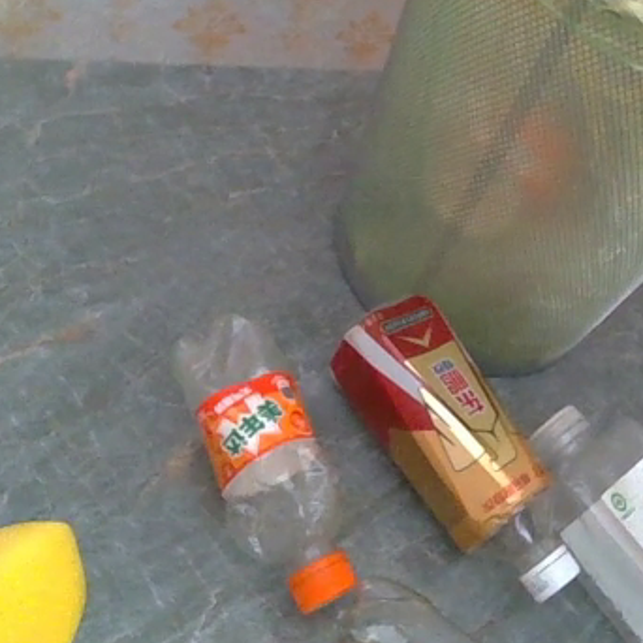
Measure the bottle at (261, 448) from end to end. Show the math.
Real size ≈ 15.9 cm
Edges: (212, 323), (323, 607)
Apparent size = sqrt((323 - 212)^2 + (607 - 323)^2) = 305 px
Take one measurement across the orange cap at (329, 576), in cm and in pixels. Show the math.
Real size ≈ 3.0 cm
Edges: (293, 598), (350, 565)
Apparent size = sqrt((350 - 293)^2 + (598 - 565)^2) = 66 px
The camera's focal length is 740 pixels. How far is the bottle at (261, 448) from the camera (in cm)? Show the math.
Depth = focal length * real size / apparent size = 740 * 15.9 / 305 = 38.6 cm
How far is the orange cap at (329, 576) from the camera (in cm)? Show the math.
Depth = focal length * real size / apparent size = 740 * 3.0 / 66 = 33.6 cm
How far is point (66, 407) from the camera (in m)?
0.393
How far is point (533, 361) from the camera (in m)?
0.518
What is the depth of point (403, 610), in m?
0.353
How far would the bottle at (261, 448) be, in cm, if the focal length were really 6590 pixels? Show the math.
Depth = focal length * real size / apparent size = 6590 * 15.9 / 305 = 343.5 cm
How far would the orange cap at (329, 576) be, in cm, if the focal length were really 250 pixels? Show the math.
Depth = focal length * real size / apparent size = 250 * 3.0 / 66 = 11.4 cm
